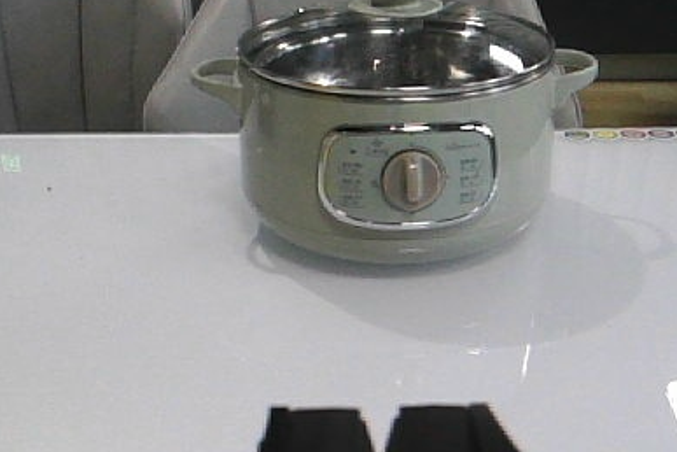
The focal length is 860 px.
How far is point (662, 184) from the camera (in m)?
0.768
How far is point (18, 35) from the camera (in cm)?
148.0
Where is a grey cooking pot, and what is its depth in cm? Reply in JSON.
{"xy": [397, 109], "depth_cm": 55.5}
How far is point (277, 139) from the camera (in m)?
0.597
